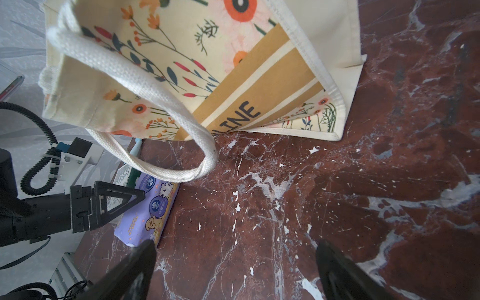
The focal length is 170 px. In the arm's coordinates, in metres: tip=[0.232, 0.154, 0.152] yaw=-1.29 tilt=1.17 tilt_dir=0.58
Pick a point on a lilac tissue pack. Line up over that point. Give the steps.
Lilac tissue pack: at (140, 225)
Going straight down, the gripper lands at: (306, 262)
Offset right in the image ~ -0.270 m
Offset up in the image ~ 0.059 m
Image right, in the arm's axes = (cos(yaw), sin(yaw)) = (cos(-1.29), sin(-1.29)) = (0.277, -0.961)
Image up, in the arm's axes = (-sin(yaw), cos(yaw)) = (0.961, 0.277)
Move = offset right * image right + offset up * image up = -0.270 * (0.277, -0.961) + 0.059 * (0.961, 0.277) = (-0.018, 0.276) m
New position = tip + move = (0.232, 0.154) + (-0.018, 0.276) = (0.214, 0.430) m
Length of the move = sqrt((-0.018)**2 + 0.276**2) = 0.277 m
Lined up before the move (within 0.02 m)? 0.277 >= 0.02, so no
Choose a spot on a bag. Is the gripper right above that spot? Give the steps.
Bag: at (200, 68)
Going straight down, the gripper lands at: (306, 262)
Offset right in the image ~ -0.019 m
Offset up in the image ~ 0.143 m
Image right, in the arm's axes = (cos(yaw), sin(yaw)) = (cos(-1.29), sin(-1.29)) = (0.277, -0.961)
Image up, in the arm's axes = (-sin(yaw), cos(yaw)) = (0.961, 0.277)
Move = offset right * image right + offset up * image up = -0.019 * (0.277, -0.961) + 0.143 * (0.961, 0.277) = (0.132, 0.058) m
New position = tip + move = (0.232, 0.154) + (0.132, 0.058) = (0.364, 0.212) m
Length of the move = sqrt(0.132**2 + 0.058**2) = 0.144 m
Lined up (within 0.02 m)? 0.144 >= 0.02, so no
